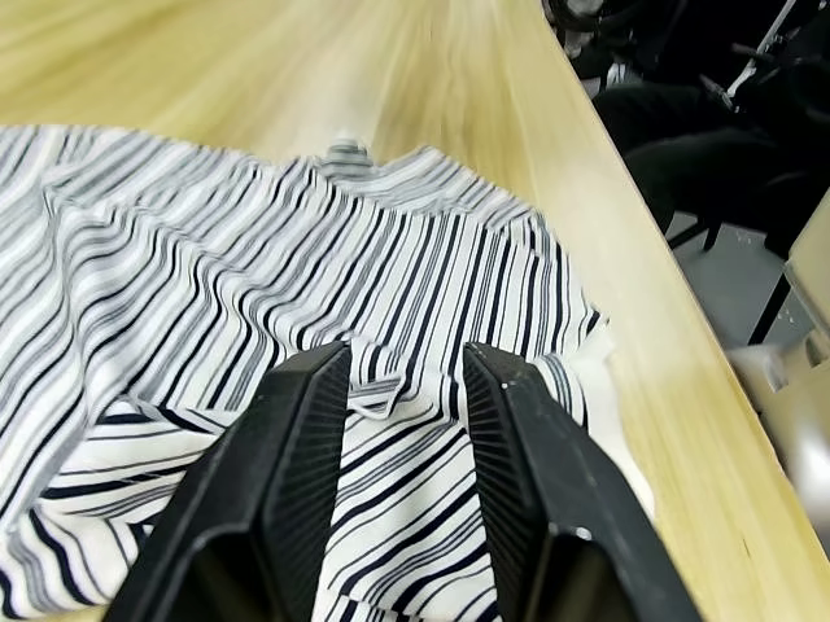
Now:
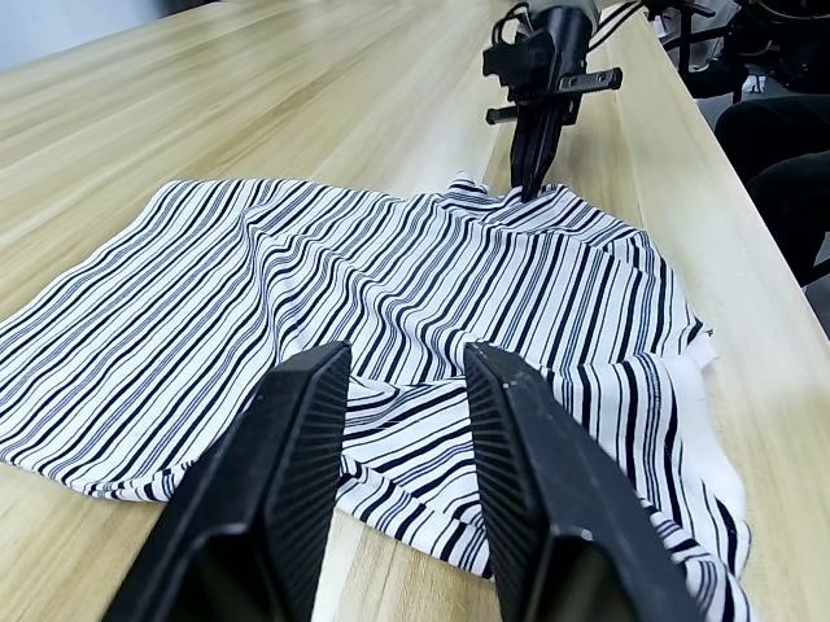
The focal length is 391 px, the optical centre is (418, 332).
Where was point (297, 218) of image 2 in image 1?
[124, 182]
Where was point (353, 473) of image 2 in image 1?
hidden
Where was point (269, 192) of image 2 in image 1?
[82, 145]
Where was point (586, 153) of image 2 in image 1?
[479, 122]
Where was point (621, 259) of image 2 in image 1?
[518, 243]
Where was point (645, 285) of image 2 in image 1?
[542, 272]
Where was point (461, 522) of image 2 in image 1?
[350, 594]
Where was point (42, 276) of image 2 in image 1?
out of view
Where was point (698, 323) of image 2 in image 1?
[595, 312]
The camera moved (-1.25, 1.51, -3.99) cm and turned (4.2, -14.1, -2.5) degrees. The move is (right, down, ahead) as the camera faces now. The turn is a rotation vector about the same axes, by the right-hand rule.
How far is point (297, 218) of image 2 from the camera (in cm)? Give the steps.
Same point in image 1: (124, 182)
Lens distortion: small
Corrected for the turn = (124, 182) rotated by (-4.2, 14.1, 2.5) degrees = (263, 222)
Shift in x = 263 − 297 = -34 px
Pixels from centre = 263 − 418 = -155 px
Depth = (focal length × move right − pixels from centre × move ahead) / shift = (391 × (-1.25) − (-155) × (-3.99)) / (-34) = (-488.75 − 618.45) / (-34) = -1107.2 / (-34) = 32.6 cm
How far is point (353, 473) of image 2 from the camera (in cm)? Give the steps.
Same point in image 1: hidden, so can't triangulate
Estimated depth ≈ 18.0 cm
